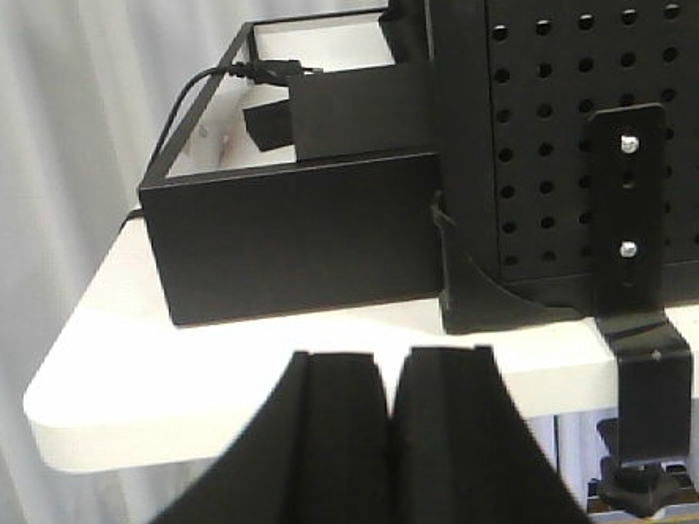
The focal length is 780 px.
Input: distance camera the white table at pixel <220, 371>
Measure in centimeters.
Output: 34.7 cm.
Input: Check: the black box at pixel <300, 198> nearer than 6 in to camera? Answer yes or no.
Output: No.
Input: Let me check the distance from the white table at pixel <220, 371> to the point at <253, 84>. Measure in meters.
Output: 0.303 m.
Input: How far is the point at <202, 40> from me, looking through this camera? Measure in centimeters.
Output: 104.4 cm.
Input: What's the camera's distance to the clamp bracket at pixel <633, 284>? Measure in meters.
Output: 0.325 m.
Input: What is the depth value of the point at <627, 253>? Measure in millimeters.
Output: 317 mm.
